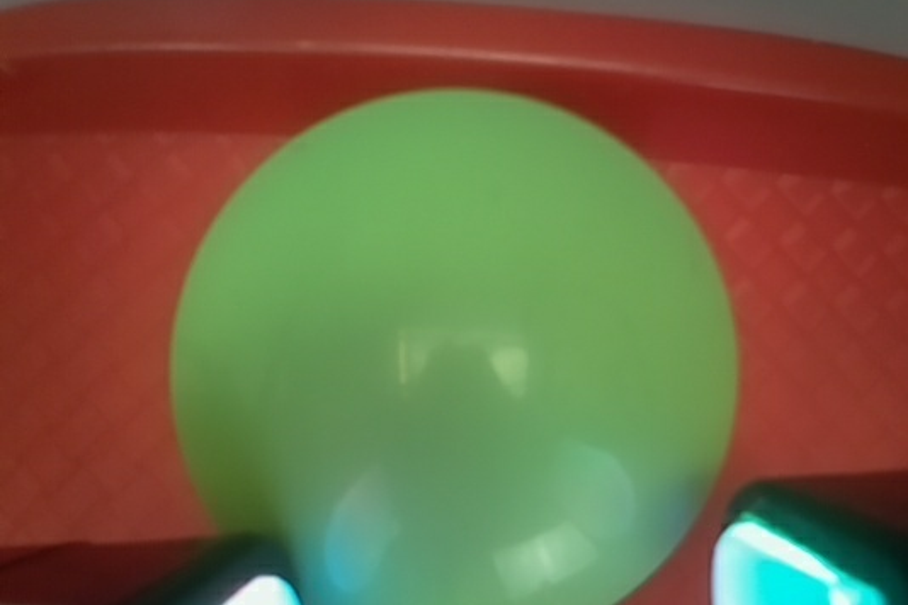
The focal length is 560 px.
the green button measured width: 6.9 cm
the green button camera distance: 6.6 cm
